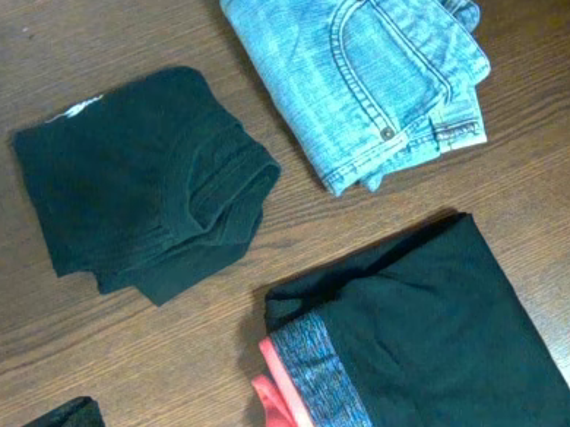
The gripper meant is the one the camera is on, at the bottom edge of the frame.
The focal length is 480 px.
- Tell the distance of the fingers tips to the teal garment seen at (149, 173). (Unit: m) Roughly is fine. Answer in JSON.
- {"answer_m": 0.29}
- If the gripper were to line up with the blue garment seen at (370, 60), would it shift left or right? Answer in JSON.
- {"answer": "right"}
- What is the projected distance from the fingertips to the blue garment seen at (370, 60) along the approach direction? (Unit: m) Roughly is fine. Answer in JSON.
- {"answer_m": 0.31}
- How long is a straight line from the fingertips to the black cloth seen at (461, 388)? (Unit: m) Roughly is fine. Answer in JSON.
- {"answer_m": 0.26}
- The blue garment seen at (370, 60): how far above or below the gripper axis, as the wrist camera sees it? (Unit: m) Roughly is fine. Answer in JSON. Positive means down.
- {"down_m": -0.05}
